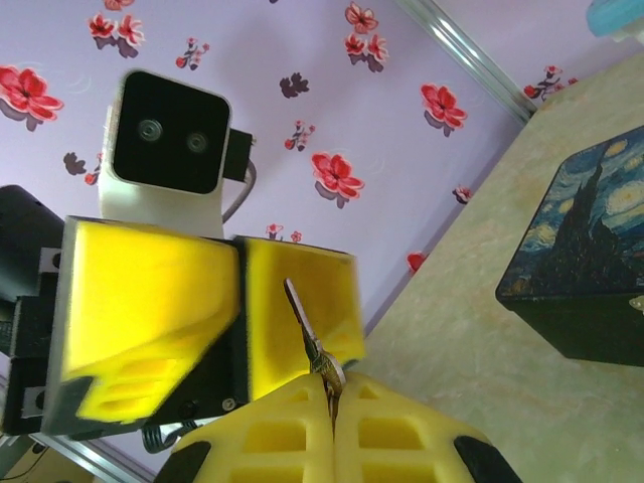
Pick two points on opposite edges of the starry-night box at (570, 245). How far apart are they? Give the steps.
True size ≈ 18.7 cm
Endpoints: (570, 157), (570, 357)
Size in pixels = 357 - 157 = 200 px
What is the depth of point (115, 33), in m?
0.696
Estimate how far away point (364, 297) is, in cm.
78.1
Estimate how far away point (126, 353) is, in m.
0.074
